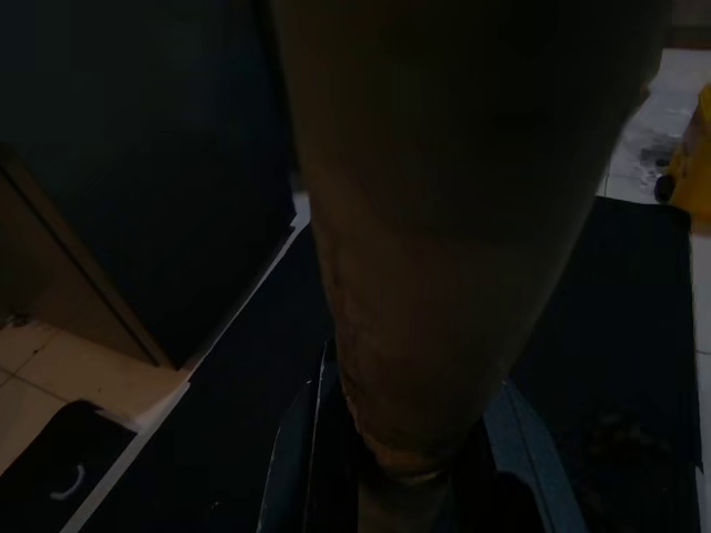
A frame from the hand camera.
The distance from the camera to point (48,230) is 64.0 cm.
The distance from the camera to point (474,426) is 7.2 cm.
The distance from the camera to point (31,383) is 91.7 cm.
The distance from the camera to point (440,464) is 7.5 cm.
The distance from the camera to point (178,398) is 87.4 cm.
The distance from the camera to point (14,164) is 54.2 cm.
